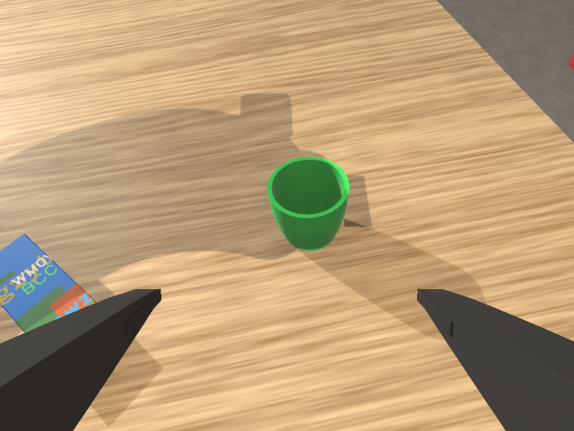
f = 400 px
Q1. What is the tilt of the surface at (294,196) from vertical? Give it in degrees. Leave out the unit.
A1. 11

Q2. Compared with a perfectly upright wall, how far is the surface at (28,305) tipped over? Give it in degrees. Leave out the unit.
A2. 90

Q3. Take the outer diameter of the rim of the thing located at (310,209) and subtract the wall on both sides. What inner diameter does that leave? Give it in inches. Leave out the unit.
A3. 2

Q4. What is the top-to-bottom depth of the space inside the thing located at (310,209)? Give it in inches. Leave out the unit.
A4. 2

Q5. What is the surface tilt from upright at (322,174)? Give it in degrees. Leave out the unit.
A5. 4

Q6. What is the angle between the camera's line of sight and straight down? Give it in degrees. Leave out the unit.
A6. 38

